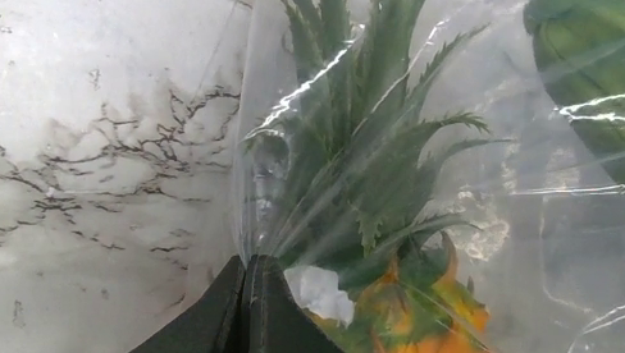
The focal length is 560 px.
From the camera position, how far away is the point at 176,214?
0.206m

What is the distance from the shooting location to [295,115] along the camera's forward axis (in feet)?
0.637

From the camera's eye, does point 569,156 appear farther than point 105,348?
Yes

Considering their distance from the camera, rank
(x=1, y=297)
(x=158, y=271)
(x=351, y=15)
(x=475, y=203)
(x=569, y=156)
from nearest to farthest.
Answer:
(x=1, y=297) < (x=158, y=271) < (x=351, y=15) < (x=475, y=203) < (x=569, y=156)

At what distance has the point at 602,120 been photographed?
1.049 ft

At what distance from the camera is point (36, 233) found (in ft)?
0.608

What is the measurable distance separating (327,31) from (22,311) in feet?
0.503

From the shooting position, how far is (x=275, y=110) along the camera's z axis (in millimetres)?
196

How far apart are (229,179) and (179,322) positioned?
0.398ft

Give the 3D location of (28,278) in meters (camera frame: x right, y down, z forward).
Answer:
(-0.099, 0.035, 0.185)

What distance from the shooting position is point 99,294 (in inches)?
7.70

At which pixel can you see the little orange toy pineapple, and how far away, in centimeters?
(407, 320), 17.4 centimeters

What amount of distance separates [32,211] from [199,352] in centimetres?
13.1

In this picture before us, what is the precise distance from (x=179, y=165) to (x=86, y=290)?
2.23 inches

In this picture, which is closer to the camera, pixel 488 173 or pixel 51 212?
pixel 51 212

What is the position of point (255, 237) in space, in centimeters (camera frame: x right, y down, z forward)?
(-1.7, 1.8, 16.0)

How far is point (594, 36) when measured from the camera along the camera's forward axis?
12.55 inches

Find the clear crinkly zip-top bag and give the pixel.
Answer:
[524, 218]

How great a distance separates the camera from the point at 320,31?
22.0 cm
